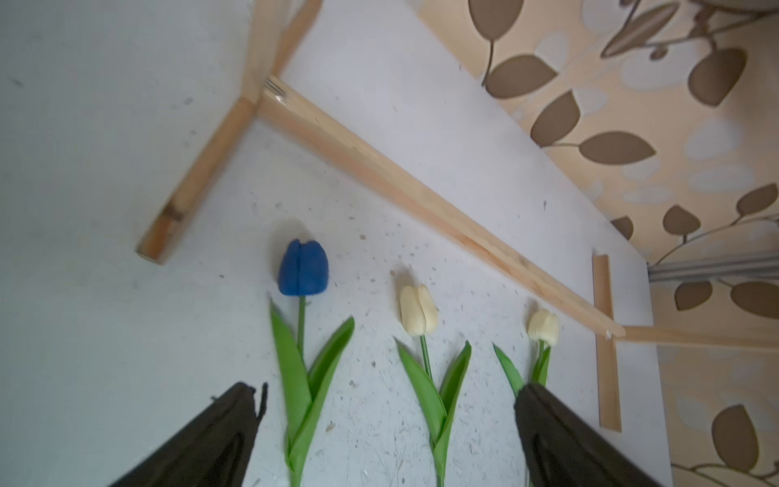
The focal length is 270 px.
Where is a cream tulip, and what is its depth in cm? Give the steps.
Location: (418, 308)
Endpoints: (400, 312), (436, 308)
Apparent span = √((436 − 400)² + (312 − 308)²) = 36 px
Physical span ≈ 3.4 cm
Depth = focal length × physical span / apparent span = 270 × 3.4 / 36 = 25.5 cm
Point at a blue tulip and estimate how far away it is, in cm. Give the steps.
Location: (304, 264)
Endpoints: (302, 295), (306, 243)
Apparent span = √((306 − 302)² + (295 − 243)²) = 52 px
Physical span ≈ 3.6 cm
Depth = focal length × physical span / apparent span = 270 × 3.6 / 52 = 18.7 cm
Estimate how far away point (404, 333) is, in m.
0.266
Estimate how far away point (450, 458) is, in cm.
26.4
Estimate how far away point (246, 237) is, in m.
0.209
